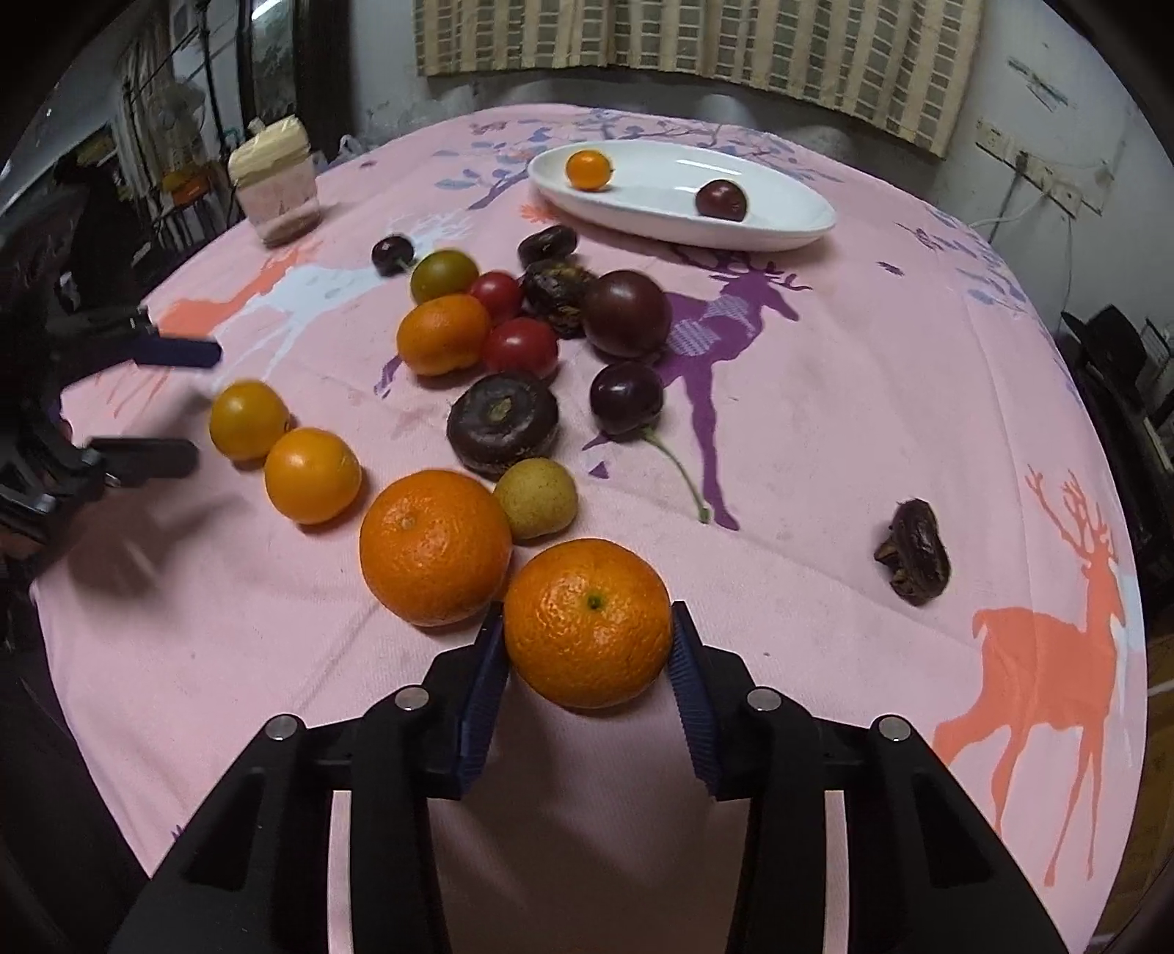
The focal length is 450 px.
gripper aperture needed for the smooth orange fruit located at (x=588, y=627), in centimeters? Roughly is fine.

I'd put it at 4 cm.

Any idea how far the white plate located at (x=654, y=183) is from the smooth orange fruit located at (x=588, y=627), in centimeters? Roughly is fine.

It's about 41 cm.

